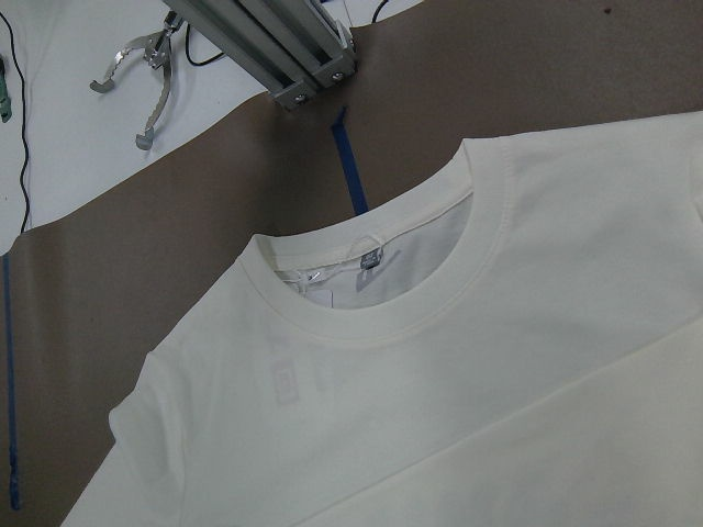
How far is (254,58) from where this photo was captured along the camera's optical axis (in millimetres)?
340

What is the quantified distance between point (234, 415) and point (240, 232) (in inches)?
5.51

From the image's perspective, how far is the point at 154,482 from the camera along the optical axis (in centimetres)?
39.2

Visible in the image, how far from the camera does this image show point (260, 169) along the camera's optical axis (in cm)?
40.5

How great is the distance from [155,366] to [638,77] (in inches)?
15.67

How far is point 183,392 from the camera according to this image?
397mm

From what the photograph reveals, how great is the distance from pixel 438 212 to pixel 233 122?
201mm

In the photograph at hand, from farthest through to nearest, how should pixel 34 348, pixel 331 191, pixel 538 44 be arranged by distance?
pixel 34 348 > pixel 331 191 > pixel 538 44

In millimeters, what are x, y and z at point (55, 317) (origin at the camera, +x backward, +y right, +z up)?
(-483, -283, -53)

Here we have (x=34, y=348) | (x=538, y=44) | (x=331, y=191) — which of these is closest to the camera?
(x=538, y=44)

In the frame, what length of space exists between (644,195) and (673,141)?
0.112 feet

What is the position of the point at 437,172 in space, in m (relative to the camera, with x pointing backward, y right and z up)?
(-0.337, 0.056, 0.059)

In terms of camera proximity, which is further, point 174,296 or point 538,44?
point 174,296

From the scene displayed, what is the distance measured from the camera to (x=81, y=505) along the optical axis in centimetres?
42.1

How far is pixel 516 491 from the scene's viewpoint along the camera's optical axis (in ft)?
0.915

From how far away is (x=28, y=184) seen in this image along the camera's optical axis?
2.397 feet

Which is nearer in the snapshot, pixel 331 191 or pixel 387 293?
pixel 387 293

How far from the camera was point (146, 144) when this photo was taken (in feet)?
2.019

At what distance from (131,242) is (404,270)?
0.264 meters

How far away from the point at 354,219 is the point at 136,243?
216 mm

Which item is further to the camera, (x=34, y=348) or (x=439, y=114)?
(x=34, y=348)

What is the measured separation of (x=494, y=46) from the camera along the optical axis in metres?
0.337

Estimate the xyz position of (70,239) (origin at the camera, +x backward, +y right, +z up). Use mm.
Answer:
(-494, -275, 21)
